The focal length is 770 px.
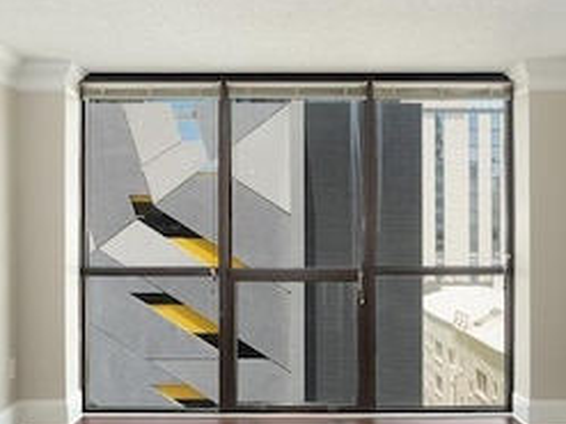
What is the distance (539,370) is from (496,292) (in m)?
0.67

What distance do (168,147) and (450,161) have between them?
2.08 meters

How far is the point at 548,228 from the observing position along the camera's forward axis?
5284 millimetres

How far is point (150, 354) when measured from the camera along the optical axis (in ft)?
18.5

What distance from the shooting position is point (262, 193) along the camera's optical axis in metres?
5.69

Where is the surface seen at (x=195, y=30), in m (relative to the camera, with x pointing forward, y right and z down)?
(4.32, -0.48, -1.01)

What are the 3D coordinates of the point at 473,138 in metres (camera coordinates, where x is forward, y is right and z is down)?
(5.68, 1.40, -0.54)

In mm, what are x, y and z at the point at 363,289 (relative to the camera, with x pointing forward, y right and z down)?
(5618, 588, 570)

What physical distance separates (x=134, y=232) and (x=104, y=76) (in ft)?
3.74

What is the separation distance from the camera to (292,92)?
5.54 m

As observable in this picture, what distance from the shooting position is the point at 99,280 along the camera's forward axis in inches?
222

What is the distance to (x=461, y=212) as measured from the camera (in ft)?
18.7

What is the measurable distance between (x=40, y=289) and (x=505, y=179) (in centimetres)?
341

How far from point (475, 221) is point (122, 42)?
2.83 metres

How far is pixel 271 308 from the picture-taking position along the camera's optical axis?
5.65 meters

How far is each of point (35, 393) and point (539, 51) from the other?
4040 mm

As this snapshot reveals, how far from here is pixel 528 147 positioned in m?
5.31

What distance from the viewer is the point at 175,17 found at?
159 inches
